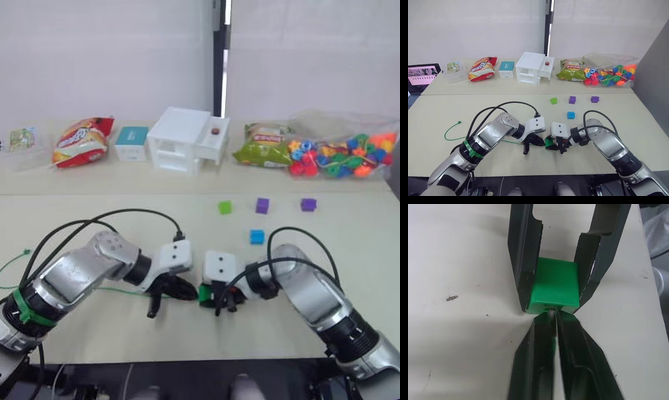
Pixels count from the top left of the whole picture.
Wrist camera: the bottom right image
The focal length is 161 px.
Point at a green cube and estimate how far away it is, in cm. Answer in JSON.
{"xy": [554, 287], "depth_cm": 8.5}
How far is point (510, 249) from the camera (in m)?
0.075
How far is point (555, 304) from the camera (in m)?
0.084
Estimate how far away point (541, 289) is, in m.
0.082
